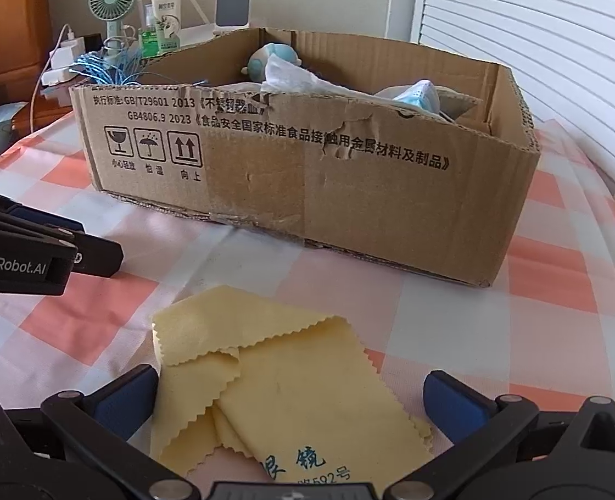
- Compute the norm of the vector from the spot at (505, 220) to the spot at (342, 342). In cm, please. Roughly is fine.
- 9 centimeters
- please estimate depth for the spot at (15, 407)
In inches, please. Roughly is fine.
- 5 inches
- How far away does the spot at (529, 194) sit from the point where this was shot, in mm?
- 274 millimeters
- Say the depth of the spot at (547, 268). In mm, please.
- 208 millimeters
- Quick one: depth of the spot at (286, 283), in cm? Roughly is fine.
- 20 centimeters
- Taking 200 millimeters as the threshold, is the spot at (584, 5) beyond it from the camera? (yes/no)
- yes
